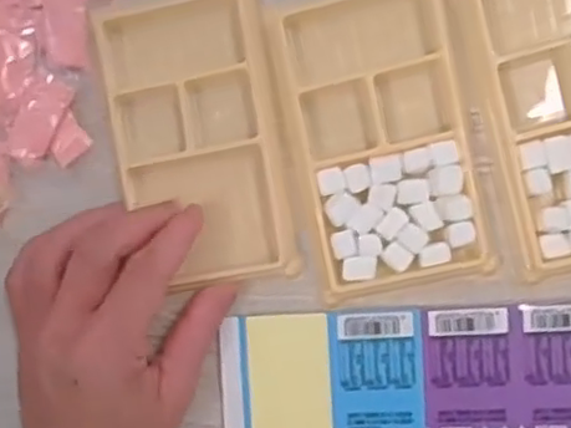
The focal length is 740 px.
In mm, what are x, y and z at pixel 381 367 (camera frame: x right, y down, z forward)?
(43, 70, 342)

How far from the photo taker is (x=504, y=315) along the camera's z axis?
1.123 feet

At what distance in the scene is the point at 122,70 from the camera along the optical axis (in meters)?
0.35

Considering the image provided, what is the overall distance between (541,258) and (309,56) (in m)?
0.14

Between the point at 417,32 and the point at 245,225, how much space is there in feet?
0.38

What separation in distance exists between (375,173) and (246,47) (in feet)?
0.26

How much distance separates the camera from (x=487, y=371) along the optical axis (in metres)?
0.34

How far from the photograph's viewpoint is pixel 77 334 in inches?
11.66

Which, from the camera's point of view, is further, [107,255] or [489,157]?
[489,157]

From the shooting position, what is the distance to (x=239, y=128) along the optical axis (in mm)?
349

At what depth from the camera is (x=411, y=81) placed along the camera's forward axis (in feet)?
1.15

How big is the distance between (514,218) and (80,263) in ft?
0.62

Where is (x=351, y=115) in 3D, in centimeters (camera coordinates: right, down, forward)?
(2.8, -4.4, 34.9)

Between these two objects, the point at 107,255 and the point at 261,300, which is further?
the point at 261,300

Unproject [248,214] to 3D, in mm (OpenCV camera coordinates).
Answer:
(-18, 1, 347)

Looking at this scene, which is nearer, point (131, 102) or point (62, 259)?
point (62, 259)

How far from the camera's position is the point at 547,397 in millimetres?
341

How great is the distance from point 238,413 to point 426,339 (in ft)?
0.30

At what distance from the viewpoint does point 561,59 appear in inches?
13.54

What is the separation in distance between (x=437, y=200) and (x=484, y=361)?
0.07 m

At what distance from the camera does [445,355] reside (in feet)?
1.12
